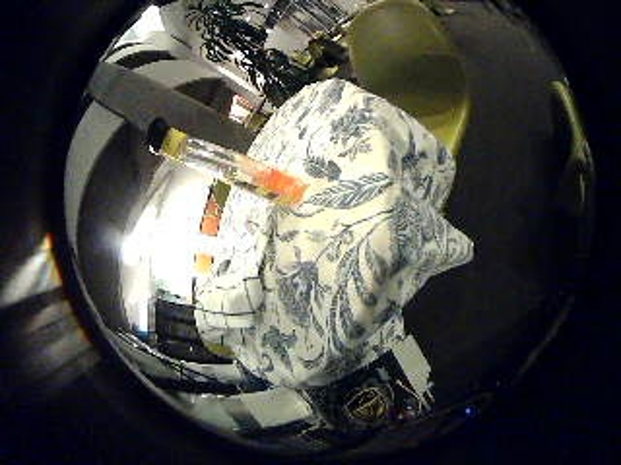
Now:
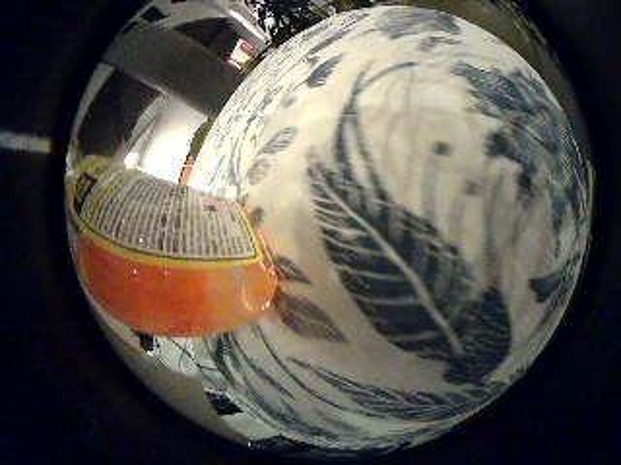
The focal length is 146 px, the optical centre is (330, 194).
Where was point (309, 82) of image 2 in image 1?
[299, 137]
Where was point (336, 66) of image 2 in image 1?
[306, 130]
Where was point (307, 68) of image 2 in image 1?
[297, 131]
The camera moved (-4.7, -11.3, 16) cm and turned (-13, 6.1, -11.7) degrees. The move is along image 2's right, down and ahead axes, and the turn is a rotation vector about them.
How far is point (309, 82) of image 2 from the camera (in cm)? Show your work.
Same point in image 1: (299, 137)
Lens distortion: too large to triangulate
Depth ≈ 9.0 cm
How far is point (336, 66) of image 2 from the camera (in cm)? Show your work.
Same point in image 1: (306, 130)
Lens distortion: too large to triangulate
Depth ≈ 7.9 cm
